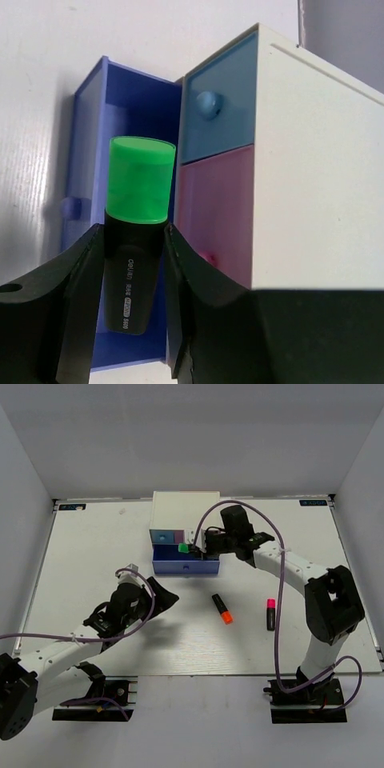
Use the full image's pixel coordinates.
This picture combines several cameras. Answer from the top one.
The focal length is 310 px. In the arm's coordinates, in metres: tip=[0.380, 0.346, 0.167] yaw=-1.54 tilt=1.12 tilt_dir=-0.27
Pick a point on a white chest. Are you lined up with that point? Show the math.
White chest: at (323, 177)
Where the gripper would land if lowered straight down: (134, 231)
Offset right in the picture ≈ 0.138 m
Offset up in the picture ≈ 0.040 m
Picture right, in the arm's axes = (cos(yaw), sin(yaw)) = (cos(-1.54), sin(-1.54)) = (0.031, -1.000)
Picture up, in the arm's axes = (-sin(yaw), cos(yaw)) = (1.000, 0.031)
Move = offset right × picture right + offset up × picture up = 0.138 × (0.031, -1.000) + 0.040 × (1.000, 0.031) = (0.044, -0.137) m
Goal = tip + move = (0.380, 0.346) + (0.044, -0.137) = (0.424, 0.209) m
Length of the move = √(0.044² + (-0.137)²) = 0.144 m
Lined up (within 0.02 m)? 0.144 ≥ 0.02, so no
